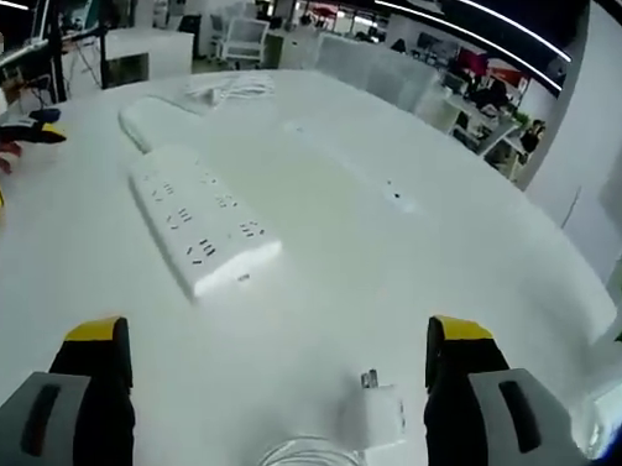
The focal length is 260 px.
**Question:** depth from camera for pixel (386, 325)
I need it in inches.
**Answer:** 9.0 inches

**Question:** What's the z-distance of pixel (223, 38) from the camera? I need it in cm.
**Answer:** 229.6 centimetres

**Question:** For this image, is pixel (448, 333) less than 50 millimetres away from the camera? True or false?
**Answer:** False

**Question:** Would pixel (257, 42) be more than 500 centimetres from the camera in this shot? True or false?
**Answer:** False

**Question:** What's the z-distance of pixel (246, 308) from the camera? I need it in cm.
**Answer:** 20.8 centimetres

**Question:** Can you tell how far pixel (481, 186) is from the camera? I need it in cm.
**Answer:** 56.0 centimetres

